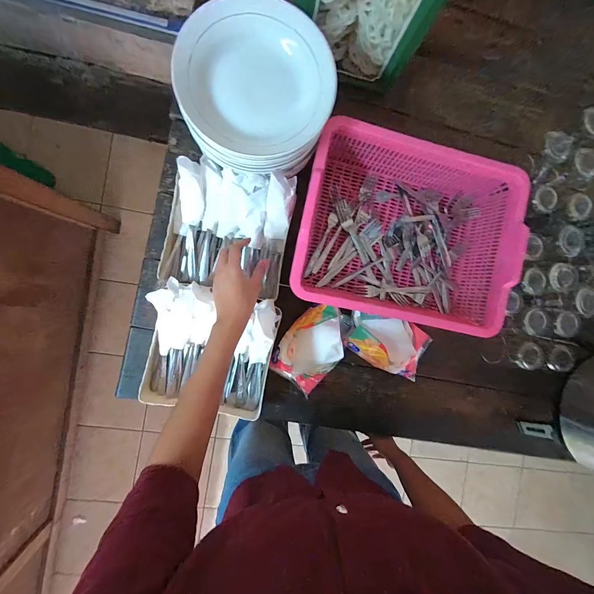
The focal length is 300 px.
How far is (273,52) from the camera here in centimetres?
40.6

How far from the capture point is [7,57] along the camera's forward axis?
1158mm

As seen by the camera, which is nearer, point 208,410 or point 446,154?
point 208,410

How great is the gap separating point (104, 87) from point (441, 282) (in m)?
1.533

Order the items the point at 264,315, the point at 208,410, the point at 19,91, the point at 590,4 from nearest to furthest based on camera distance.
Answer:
the point at 208,410 < the point at 264,315 < the point at 590,4 < the point at 19,91

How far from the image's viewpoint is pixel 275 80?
0.422 m

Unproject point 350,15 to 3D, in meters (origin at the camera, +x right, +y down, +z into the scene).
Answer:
(0.090, -0.470, 0.488)

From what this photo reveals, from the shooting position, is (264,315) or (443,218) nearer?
(264,315)

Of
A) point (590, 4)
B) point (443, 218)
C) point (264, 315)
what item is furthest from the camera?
point (590, 4)

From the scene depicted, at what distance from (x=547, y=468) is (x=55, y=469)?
2.079 m

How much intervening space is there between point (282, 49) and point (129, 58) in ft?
3.645

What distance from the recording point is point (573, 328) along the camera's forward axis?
593 mm

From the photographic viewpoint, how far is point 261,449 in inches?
27.34

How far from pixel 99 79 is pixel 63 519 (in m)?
1.704

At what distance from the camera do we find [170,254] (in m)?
0.532

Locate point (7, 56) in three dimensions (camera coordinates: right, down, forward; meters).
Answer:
(-1.135, -0.943, 1.157)

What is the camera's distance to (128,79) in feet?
3.965

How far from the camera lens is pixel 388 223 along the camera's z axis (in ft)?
1.954

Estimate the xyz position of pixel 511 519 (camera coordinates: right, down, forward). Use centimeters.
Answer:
(108.8, 112.5, 150.5)

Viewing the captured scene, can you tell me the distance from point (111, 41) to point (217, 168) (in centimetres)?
107.2

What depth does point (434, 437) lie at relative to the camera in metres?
0.664

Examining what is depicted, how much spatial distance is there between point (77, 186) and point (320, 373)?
126.1 centimetres

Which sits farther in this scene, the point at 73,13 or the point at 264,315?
the point at 73,13
